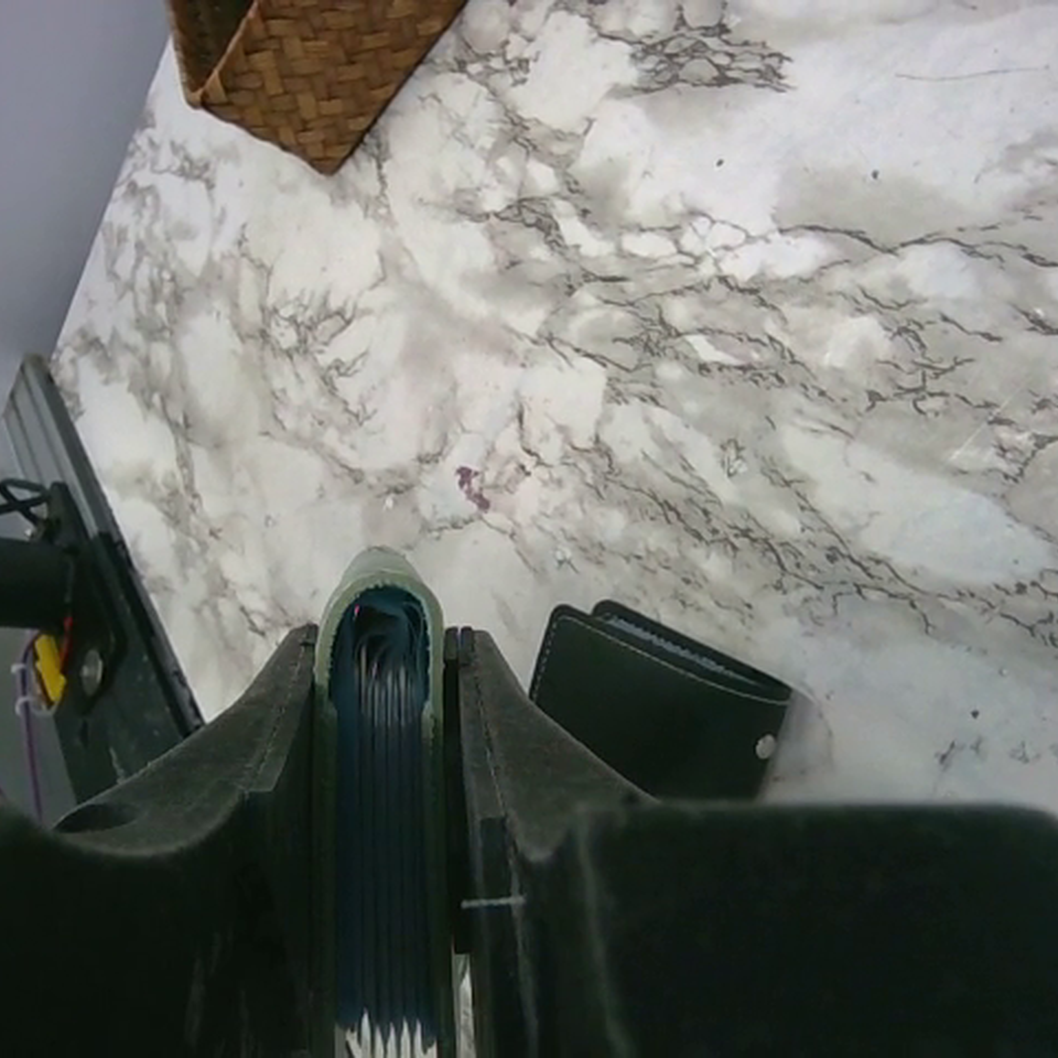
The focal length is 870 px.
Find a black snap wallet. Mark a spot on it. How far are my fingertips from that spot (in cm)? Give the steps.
Where the fingertips would meet: at (402, 648), depth ≈ 14.9 cm
Black snap wallet: at (677, 715), depth ≈ 23.6 cm
Forward = object depth − fingertip depth = 23.6 − 14.9 = 8.7 cm
Right of the fingertips ≈ 7.2 cm
Down from the fingertips ≈ 3.0 cm
Total distance = √(forward² + right² + down²) = √(8.7² + 7.2² + 3.0²) = 11.7 cm
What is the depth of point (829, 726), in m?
0.228
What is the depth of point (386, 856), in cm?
11.0
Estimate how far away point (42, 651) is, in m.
0.633
